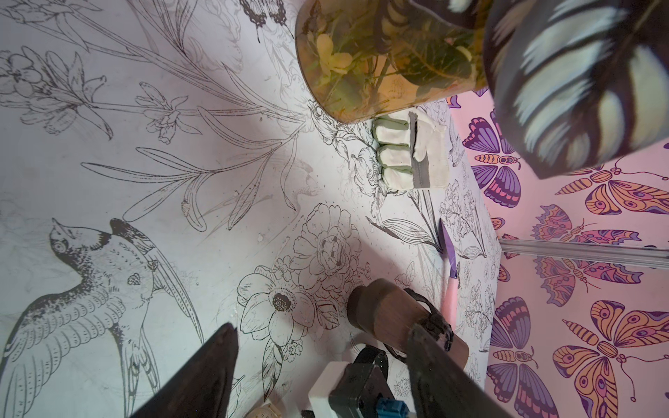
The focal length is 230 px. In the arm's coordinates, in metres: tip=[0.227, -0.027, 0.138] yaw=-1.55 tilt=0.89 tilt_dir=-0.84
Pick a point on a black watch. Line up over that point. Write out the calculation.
Black watch: pixel (435, 322)
Where the gripper would land: (214, 279)
Offset right in the image ≈ 0.195 m
Offset up in the image ≈ -0.058 m
Image right, in the arm's axes = (cos(yaw), sin(yaw)) = (cos(-1.55), sin(-1.55)) = (0.021, -1.000)
Image up, in the arm's axes = (-sin(yaw), cos(yaw)) = (1.000, 0.021)
Move = offset right · image right + offset up · image up = 0.195 · (0.021, -1.000) + (-0.058) · (1.000, 0.021) = (-0.054, -0.196) m
Target = tip + move = (0.227, -0.027) + (-0.054, -0.196) = (0.173, -0.223) m
Length of the move = √((-0.054)² + (-0.196)²) = 0.203 m
Lined up before moving (within 0.02 m)? 0.203 ≥ 0.02, so no
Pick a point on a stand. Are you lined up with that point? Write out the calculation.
Stand: pixel (387, 318)
Where the gripper would land: (214, 279)
Offset right in the image ≈ 0.122 m
Offset up in the image ≈ -0.039 m
Image right, in the arm's axes = (cos(yaw), sin(yaw)) = (cos(-1.55), sin(-1.55)) = (0.021, -1.000)
Image up, in the arm's axes = (-sin(yaw), cos(yaw)) = (1.000, 0.021)
Move = offset right · image right + offset up · image up = 0.122 · (0.021, -1.000) + (-0.039) · (1.000, 0.021) = (-0.036, -0.123) m
Target = tip + move = (0.227, -0.027) + (-0.036, -0.123) = (0.191, -0.150) m
Length of the move = √((-0.036)² + (-0.123)²) = 0.128 m
Lined up (within 0.02 m)? 0.128 ≥ 0.02, so no
